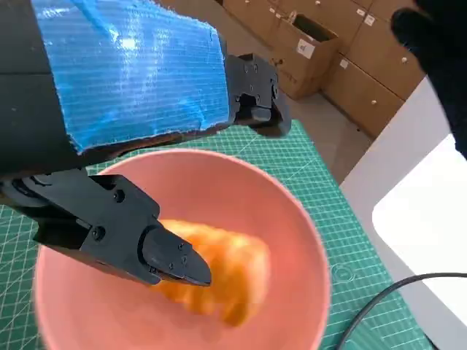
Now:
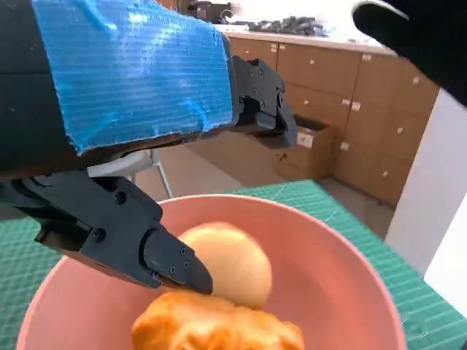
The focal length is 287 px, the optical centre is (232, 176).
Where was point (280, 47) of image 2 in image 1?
out of view
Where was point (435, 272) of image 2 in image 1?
[383, 205]
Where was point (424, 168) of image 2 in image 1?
[409, 114]
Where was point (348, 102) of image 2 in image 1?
[362, 14]
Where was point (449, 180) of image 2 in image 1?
[427, 132]
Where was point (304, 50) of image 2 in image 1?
out of view
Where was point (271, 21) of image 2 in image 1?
out of view
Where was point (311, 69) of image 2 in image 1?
out of view
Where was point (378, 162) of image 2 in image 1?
[371, 88]
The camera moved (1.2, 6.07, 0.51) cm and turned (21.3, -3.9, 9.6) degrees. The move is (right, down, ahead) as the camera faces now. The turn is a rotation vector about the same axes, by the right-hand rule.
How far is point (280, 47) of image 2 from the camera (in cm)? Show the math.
Match in image 1: out of view, so can't triangulate
Depth ≈ 197.1 cm
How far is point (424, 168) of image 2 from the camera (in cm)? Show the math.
Match in image 1: (409, 114)
Lens distortion: small
Without the rotation = (409, 114) rotated by (-21.3, 3.9, -9.6) degrees = (427, 190)
Shift in y = 190 − 168 = 22 px
Pixels from centre = 190 − 176 = 14 px
Depth = (focal length × move down − pixels from centre × move ahead) / shift = (287 × 6.07 − 14 × 0.51) / 22 = (1742.09 − 7.14) / 22 = 1734.95 / 22 = 78.9 cm
